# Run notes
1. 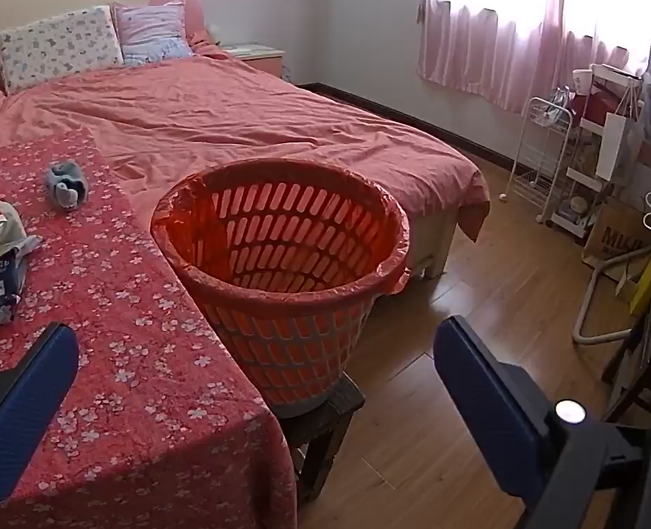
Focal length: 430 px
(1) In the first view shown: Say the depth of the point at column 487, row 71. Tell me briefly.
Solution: About 2.16 m from the camera.
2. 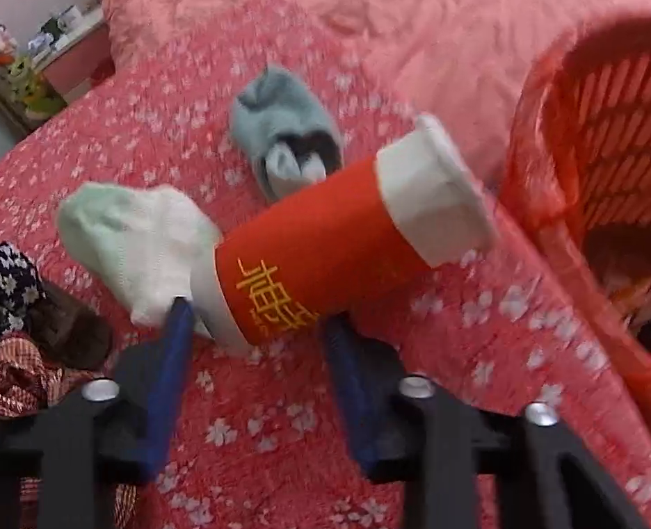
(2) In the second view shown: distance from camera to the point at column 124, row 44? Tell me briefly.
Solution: Somewhere near 1.09 m.
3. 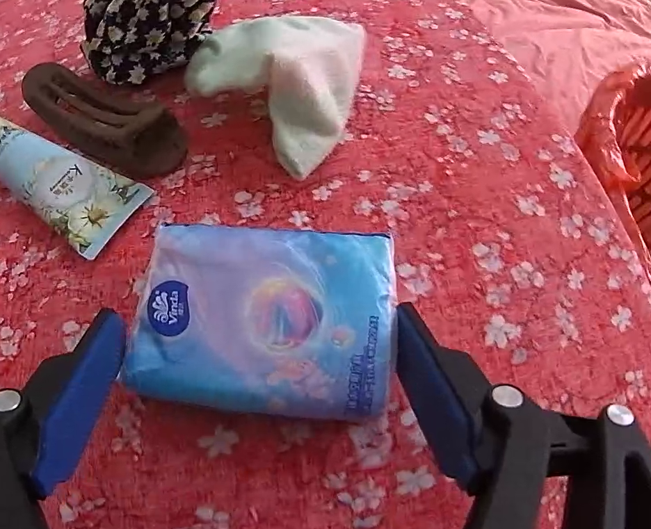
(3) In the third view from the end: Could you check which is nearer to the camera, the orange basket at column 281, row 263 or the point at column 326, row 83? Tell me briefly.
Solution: The orange basket at column 281, row 263 is closer to the camera.
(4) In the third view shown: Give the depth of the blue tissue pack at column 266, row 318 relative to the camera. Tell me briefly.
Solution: Somewhere near 0.11 m.
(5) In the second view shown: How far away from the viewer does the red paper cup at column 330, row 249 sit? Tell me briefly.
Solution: It's 0.11 m away.
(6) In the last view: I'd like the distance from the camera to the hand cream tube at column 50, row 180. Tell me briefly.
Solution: That's 0.14 m.
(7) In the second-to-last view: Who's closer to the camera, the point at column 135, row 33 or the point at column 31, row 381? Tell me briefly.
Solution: I'd say the point at column 31, row 381.
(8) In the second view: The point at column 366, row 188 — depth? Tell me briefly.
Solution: Depth: 0.11 m.
